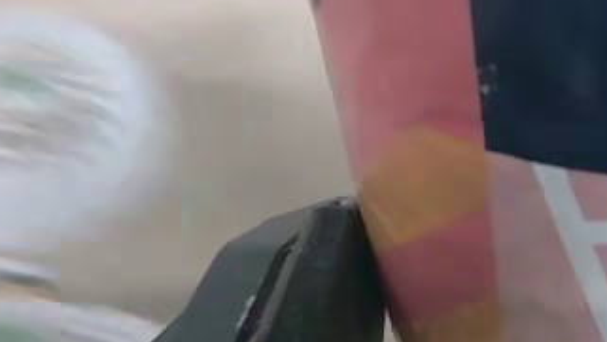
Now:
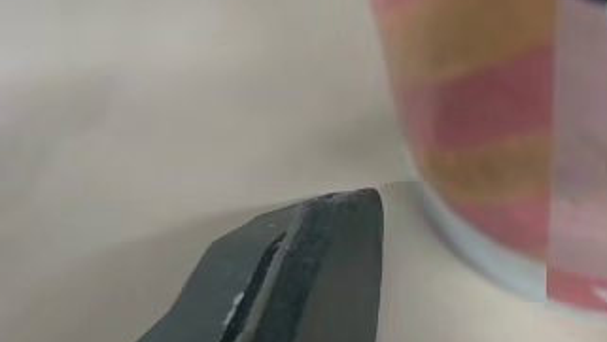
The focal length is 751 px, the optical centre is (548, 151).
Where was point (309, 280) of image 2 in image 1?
on the gripper
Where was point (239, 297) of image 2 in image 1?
on the gripper
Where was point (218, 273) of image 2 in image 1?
on the gripper
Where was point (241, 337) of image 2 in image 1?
on the gripper
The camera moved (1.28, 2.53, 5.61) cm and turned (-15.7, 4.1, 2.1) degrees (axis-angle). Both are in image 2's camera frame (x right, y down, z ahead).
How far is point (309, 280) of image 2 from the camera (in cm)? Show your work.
Same point in image 1: it moves with the camera, so can't triangulate
Depth by eye ≈ 7.0 cm
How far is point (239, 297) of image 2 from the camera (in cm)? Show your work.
Same point in image 1: it moves with the camera, so can't triangulate
Depth by eye ≈ 6.6 cm
